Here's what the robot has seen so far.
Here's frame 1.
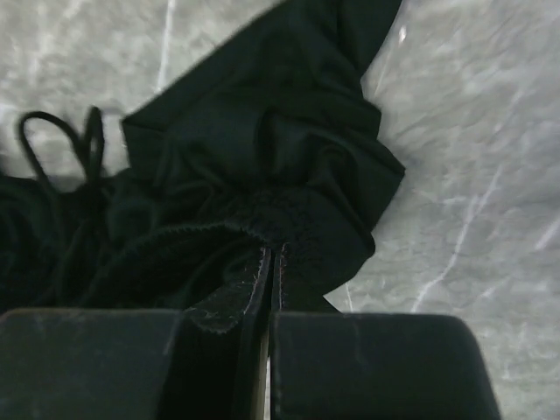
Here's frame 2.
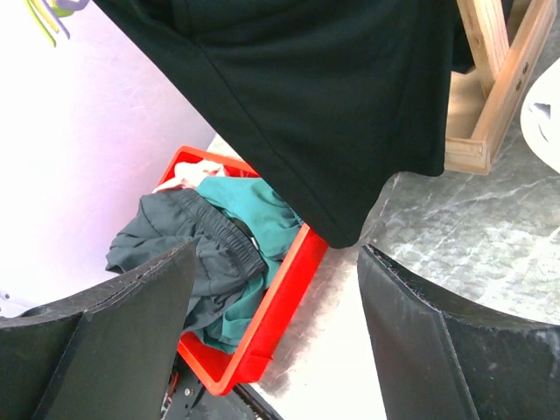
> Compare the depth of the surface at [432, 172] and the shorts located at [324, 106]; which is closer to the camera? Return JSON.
{"estimate": "shorts located at [324, 106]"}
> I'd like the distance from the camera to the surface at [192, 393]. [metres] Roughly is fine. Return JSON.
{"estimate_m": 0.52}
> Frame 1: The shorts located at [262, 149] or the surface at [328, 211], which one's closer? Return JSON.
{"estimate": "surface at [328, 211]"}
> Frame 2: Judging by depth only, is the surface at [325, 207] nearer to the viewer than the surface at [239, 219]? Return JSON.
{"estimate": true}
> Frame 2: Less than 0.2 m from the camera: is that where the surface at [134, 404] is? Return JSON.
{"estimate": true}
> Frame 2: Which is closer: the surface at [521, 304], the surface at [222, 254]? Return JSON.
{"estimate": "surface at [521, 304]"}
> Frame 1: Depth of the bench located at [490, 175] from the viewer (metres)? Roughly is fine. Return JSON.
{"estimate_m": 0.21}
